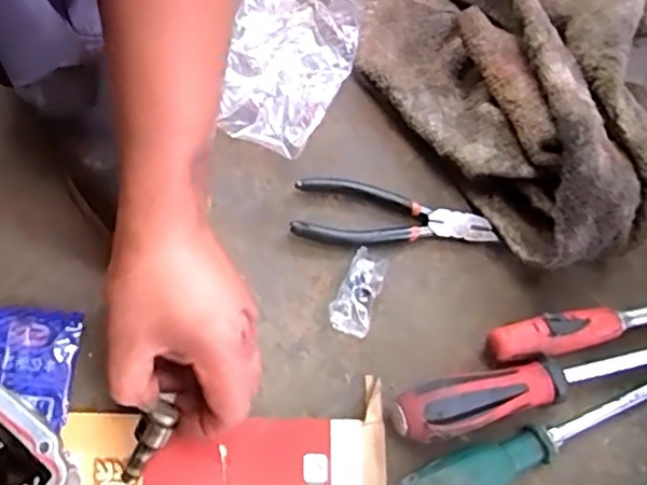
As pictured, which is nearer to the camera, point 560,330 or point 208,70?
point 208,70

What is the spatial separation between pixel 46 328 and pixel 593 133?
399 mm

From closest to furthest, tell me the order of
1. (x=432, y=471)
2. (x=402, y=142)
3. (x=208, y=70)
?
(x=208, y=70) < (x=432, y=471) < (x=402, y=142)

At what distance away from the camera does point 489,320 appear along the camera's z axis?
1.574 ft

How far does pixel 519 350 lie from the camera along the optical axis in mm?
457

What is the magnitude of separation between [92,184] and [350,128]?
21.0 cm

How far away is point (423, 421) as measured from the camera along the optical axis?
0.427m

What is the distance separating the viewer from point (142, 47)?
1.026 feet

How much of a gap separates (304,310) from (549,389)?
0.558ft

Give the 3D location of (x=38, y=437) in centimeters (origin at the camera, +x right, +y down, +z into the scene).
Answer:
(-15.4, 10.4, 34.7)

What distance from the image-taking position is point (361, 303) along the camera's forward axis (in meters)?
0.469

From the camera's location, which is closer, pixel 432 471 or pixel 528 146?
pixel 432 471

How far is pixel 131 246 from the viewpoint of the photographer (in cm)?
34.9

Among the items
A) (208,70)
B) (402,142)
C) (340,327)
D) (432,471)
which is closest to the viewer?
(208,70)

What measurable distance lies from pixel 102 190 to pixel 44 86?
88mm

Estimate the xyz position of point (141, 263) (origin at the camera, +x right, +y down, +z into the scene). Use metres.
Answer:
(-0.100, 0.011, 0.348)

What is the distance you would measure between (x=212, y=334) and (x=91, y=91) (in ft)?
0.546

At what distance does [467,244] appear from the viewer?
0.498 m

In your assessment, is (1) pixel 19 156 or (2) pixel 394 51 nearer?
(1) pixel 19 156

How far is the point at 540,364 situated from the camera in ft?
1.507

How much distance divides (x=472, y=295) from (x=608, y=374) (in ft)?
0.340

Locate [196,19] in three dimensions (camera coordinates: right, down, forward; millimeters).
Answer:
(-63, -111, 310)

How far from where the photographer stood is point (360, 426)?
44.2cm
